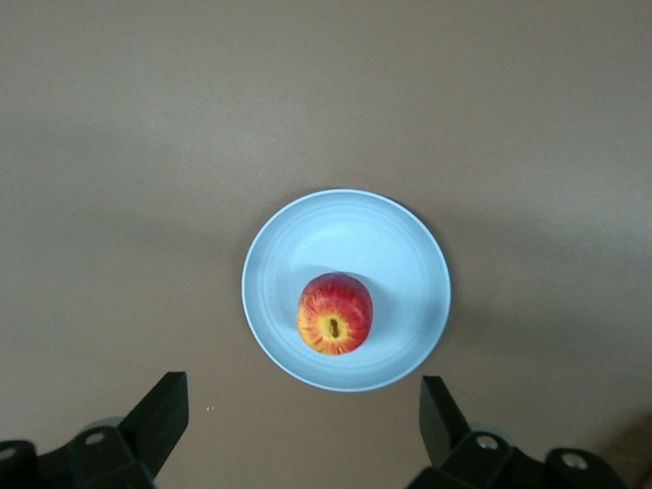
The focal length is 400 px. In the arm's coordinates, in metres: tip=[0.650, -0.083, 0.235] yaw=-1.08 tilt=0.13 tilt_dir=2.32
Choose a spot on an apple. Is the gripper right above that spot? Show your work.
Apple: pixel (336, 310)
Spot straight below the gripper: (342, 297)
Gap right in the image ~ -0.004 m
Gap up in the image ~ -0.010 m
Image right, in the arm's axes = (cos(yaw), sin(yaw)) = (cos(-1.08), sin(-1.08)) = (0.471, -0.882)
Image up, in the arm's axes = (-sin(yaw), cos(yaw)) = (0.882, 0.471)
Move = gap right * image right + gap up * image up = -0.004 * (0.471, -0.882) + (-0.010) * (0.882, 0.471) = (-0.011, -0.001) m
Target = tip + move = (0.650, -0.083) + (-0.011, -0.001) = (0.639, -0.084) m
Length of the move = sqrt((-0.011)**2 + (-0.001)**2) = 0.011 m
Lined up (within 0.02 m)? 0.011 < 0.02, so yes
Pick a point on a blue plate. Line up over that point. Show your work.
Blue plate: pixel (357, 233)
Spot straight below the gripper: (342, 297)
Gap right in the image ~ 0.011 m
Gap up in the image ~ 0.050 m
Image right, in the arm's axes = (cos(yaw), sin(yaw)) = (cos(-1.08), sin(-1.08)) = (0.471, -0.882)
Image up, in the arm's axes = (-sin(yaw), cos(yaw)) = (0.882, 0.471)
Move = gap right * image right + gap up * image up = 0.011 * (0.471, -0.882) + 0.050 * (0.882, 0.471) = (0.049, 0.014) m
Target = tip + move = (0.650, -0.083) + (0.049, 0.014) = (0.699, -0.069) m
Length of the move = sqrt(0.049**2 + 0.014**2) = 0.051 m
Lined up already (within 0.02 m)? 0.051 >= 0.02, so no
